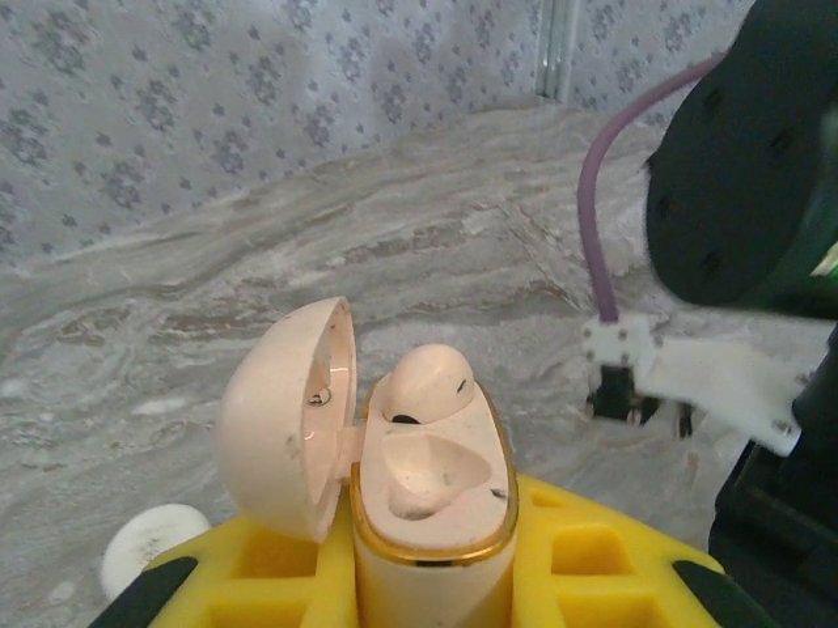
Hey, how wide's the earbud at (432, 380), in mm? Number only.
15
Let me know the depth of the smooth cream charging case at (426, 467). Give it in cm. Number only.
7.2
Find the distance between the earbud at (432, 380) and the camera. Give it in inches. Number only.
3.3
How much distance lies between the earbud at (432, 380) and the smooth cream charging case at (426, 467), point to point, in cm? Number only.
1.6
